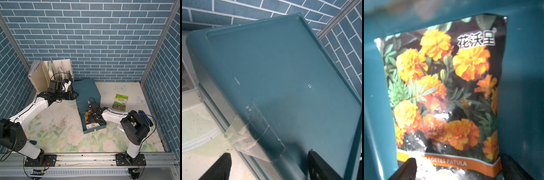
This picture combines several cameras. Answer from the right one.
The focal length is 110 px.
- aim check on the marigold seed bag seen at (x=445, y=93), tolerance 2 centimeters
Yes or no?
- no
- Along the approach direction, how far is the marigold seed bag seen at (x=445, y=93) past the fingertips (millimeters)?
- Estimated 15 millimeters.
